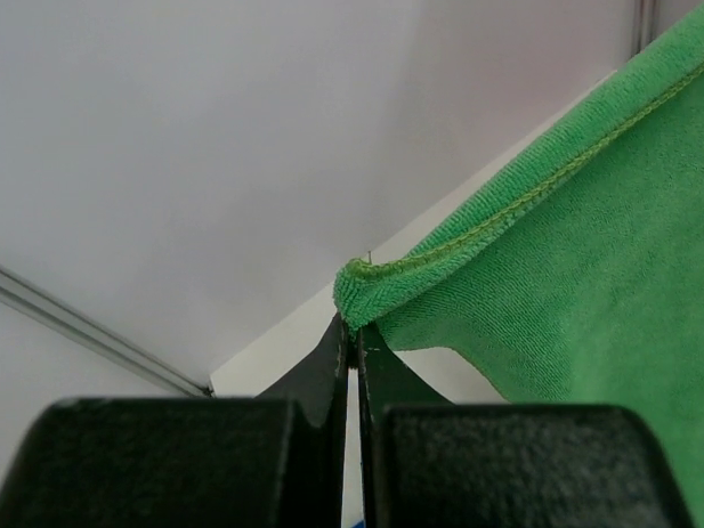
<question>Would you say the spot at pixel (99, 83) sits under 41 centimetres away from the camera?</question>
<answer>No</answer>
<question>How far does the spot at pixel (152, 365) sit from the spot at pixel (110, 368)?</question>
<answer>9.3 centimetres</answer>
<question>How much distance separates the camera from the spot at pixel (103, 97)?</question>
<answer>52.9 centimetres</answer>
